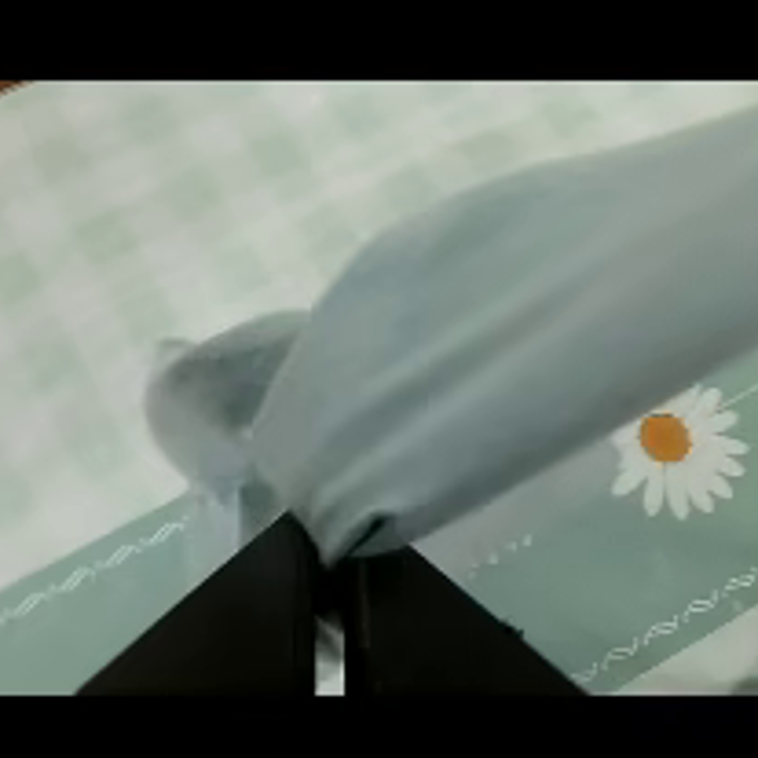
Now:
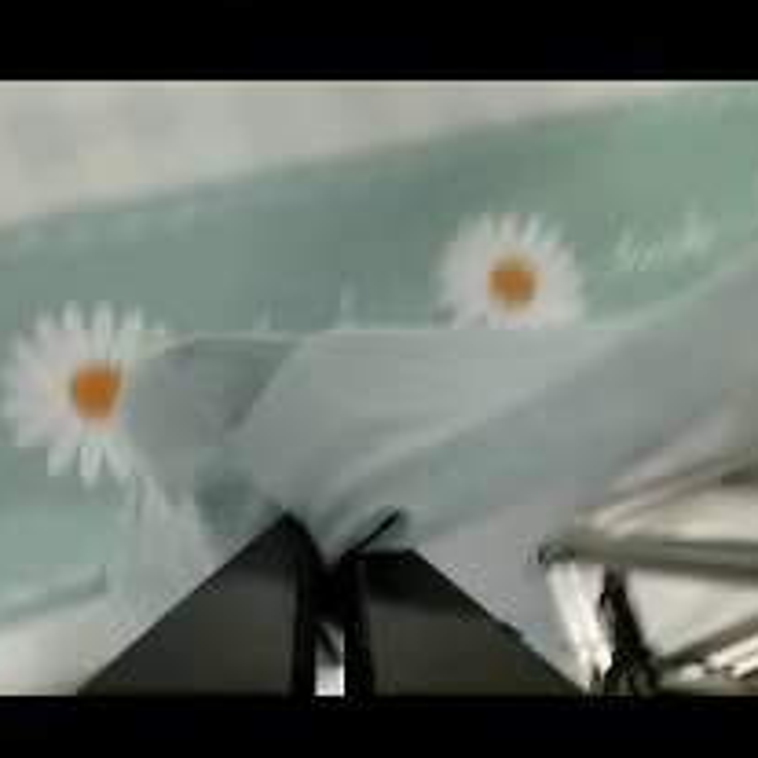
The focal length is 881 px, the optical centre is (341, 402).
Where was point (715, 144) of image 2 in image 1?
out of view
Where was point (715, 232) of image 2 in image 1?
out of view
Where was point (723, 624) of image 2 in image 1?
out of view
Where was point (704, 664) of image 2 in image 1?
out of view
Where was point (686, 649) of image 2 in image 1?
out of view
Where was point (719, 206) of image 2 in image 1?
out of view
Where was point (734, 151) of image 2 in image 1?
out of view
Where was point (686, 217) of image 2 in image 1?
out of view
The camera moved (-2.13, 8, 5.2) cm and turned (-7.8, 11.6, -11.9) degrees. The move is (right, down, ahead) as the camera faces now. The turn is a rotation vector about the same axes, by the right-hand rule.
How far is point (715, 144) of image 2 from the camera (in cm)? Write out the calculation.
Match in image 1: out of view, so can't triangulate
Estimated depth ≈ 72.4 cm
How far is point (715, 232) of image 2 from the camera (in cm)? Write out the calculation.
Match in image 1: out of view, so can't triangulate
Estimated depth ≈ 70.5 cm
